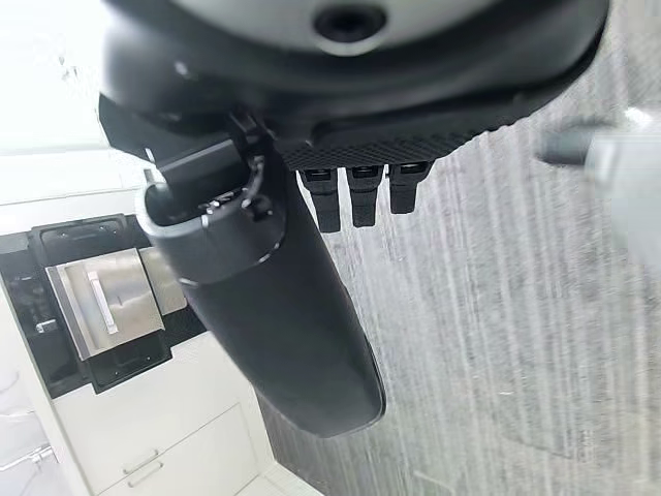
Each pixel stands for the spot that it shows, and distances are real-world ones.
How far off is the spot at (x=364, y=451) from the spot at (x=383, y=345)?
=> roughly 0.540 m
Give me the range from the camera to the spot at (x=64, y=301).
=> roughly 0.938 m
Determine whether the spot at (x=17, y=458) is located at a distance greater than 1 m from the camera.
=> yes
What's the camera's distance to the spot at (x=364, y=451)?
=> roughly 1.241 m
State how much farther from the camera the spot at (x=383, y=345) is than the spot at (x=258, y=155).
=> roughly 0.950 m
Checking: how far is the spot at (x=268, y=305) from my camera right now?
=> roughly 0.067 m
